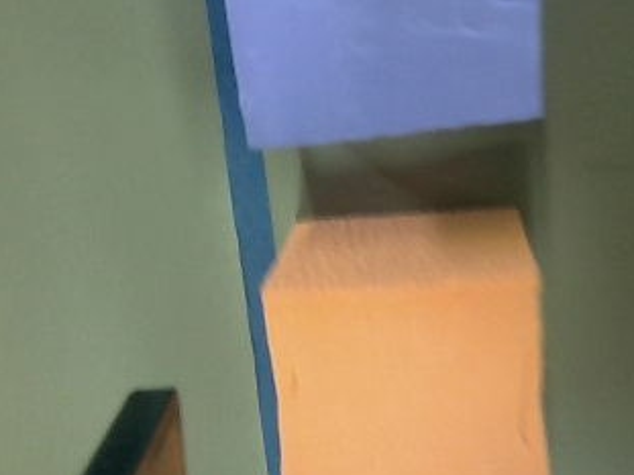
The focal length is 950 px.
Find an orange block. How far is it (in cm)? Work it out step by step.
Position in the image: (404, 319)
Edge pixels: (278, 392), (540, 376)
Apparent size = √((540 − 278)² + (392 − 376)²) = 262 px
Real size ≈ 5.6 cm
Depth = focal length × real size / apparent size = 950 × 5.6 / 262 = 20.3 cm
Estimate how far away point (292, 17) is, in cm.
18.2
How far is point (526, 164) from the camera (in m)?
0.248
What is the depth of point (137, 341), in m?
0.264
